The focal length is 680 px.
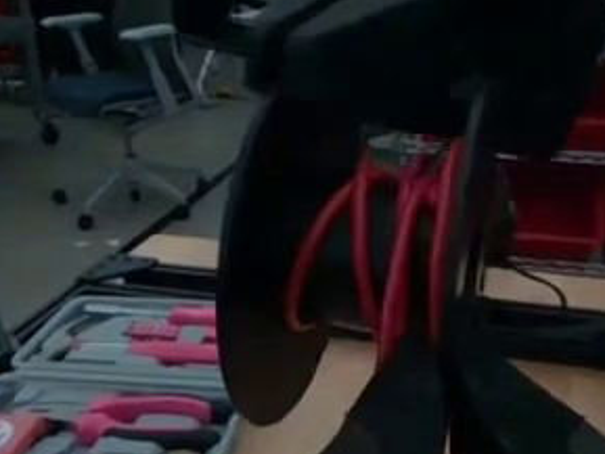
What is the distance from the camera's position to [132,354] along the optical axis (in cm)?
58.7

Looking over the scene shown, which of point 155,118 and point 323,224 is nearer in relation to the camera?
point 323,224

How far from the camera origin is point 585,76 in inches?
5.94

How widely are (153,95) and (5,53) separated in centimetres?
173.8

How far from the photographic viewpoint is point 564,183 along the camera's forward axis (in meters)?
1.94

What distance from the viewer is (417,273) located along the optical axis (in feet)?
0.39

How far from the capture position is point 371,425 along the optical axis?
2.85 inches

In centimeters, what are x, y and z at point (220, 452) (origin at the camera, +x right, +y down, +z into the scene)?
(-5.4, 15.3, 46.3)

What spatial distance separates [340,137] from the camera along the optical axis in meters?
0.14

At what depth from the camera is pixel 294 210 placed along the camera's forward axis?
0.14 meters

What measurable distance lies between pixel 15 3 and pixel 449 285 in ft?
14.13

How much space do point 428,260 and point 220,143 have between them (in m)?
4.08

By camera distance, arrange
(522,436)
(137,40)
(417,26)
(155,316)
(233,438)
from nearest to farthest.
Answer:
(522,436), (417,26), (233,438), (155,316), (137,40)

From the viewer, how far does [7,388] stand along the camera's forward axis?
0.55 meters

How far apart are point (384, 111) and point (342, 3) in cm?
2.0

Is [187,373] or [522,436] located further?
[187,373]

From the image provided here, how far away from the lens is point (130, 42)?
2.86 m

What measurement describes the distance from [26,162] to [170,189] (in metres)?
1.18

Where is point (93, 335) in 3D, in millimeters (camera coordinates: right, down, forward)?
(-181, 96, 619)

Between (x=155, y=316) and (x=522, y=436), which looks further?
(x=155, y=316)

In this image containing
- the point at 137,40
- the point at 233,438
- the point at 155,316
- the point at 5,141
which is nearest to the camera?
the point at 233,438

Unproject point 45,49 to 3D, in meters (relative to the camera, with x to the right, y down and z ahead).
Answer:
(-1.442, -1.007, 4.082)

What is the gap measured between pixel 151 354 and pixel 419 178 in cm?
49.5
